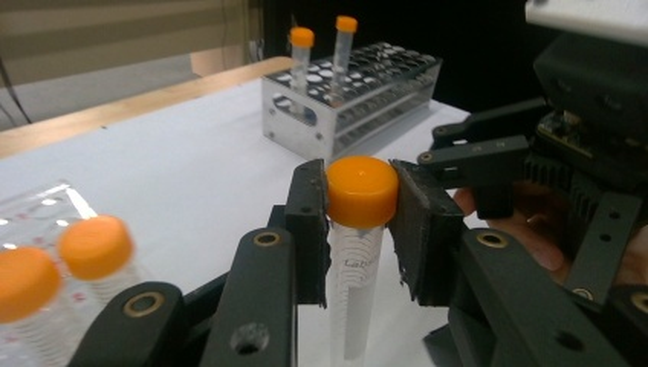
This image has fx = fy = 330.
**depth check: the orange cap seen at (361, 191) vs the spot at (447, 52), which is farther
Use a full sentence.**
Given the orange cap seen at (361, 191) and the spot at (447, 52), the farther one from the lens is the spot at (447, 52).

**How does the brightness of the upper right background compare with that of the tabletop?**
The upper right background is very dark, while the tabletop is bright.

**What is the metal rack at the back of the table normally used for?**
It is used to hold tubes upright.

**Estimate the distance that separates the orange cap seen at (361, 191) and the spot at (558, 168). Measure in m. Use a full sentence.**
In the real scene, the orange cap seen at (361, 191) and the spot at (558, 168) are separated by 0.105 meters, point to point.

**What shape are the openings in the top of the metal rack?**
Round holes

